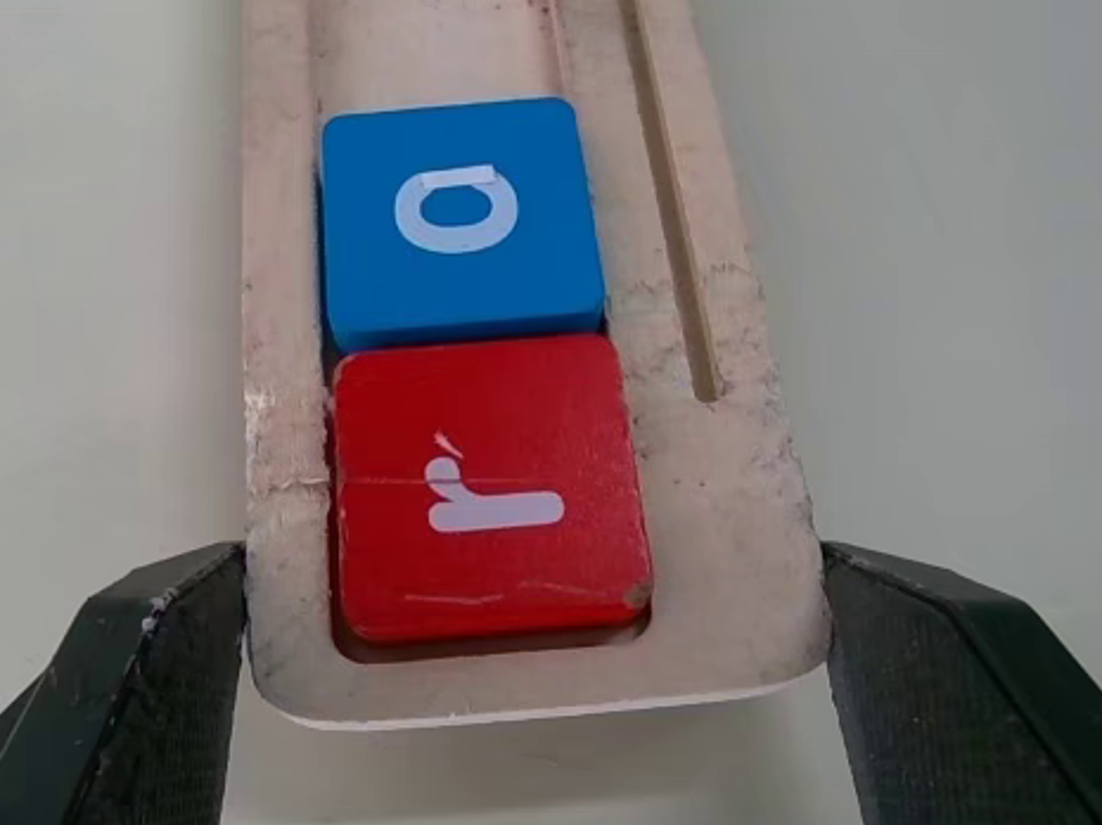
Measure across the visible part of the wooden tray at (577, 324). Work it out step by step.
Actual size ≈ 5.7 cm
Endpoints: (245, 332), (764, 321)
Apparent size = sqrt((764 - 245)^2 + (332 - 321)^2) = 519 px
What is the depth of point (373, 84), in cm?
11.7
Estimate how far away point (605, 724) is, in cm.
10.1
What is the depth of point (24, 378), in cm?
12.1
